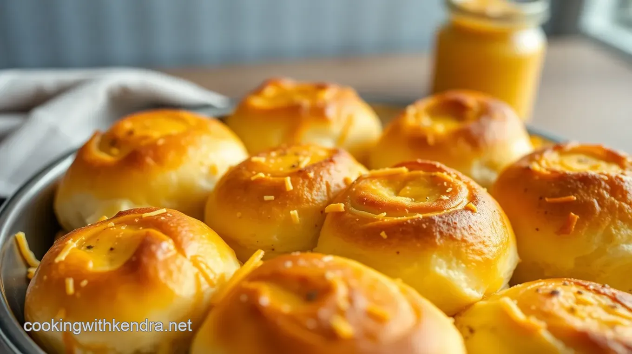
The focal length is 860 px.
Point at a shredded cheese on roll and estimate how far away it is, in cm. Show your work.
Location: (238, 276)
Edge pixels: (211, 303), (263, 252)
Span in the image = √((263 − 211)² + (303 − 252)²) = 73 px
True span ≈ 2.6 cm
Distance from the camera = focal length × true span ÷ span in the image = 860 × 2.6 ÷ 73 = 30.6 cm
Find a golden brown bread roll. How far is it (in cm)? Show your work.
Location: (424, 232)
Edge pixels: (333, 201), (515, 262)
Span in the image = √((515 − 333)² + (262 − 201)²) = 192 px
True span ≈ 7.1 cm
Distance from the camera = focal length × true span ÷ span in the image = 860 × 7.1 ÷ 192 = 31.8 cm
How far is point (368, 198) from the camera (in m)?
0.325
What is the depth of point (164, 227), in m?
0.314
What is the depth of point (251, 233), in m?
0.341
